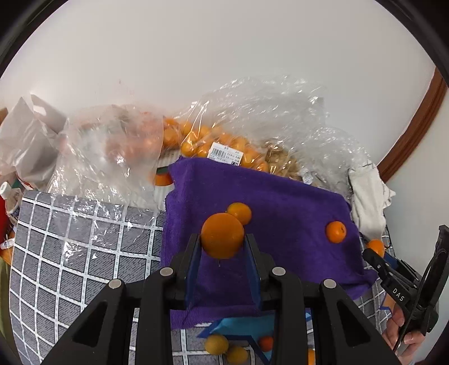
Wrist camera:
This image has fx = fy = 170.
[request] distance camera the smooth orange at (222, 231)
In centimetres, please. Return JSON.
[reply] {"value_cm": 11.4}
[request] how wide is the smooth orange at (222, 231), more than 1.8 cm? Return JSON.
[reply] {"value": true}
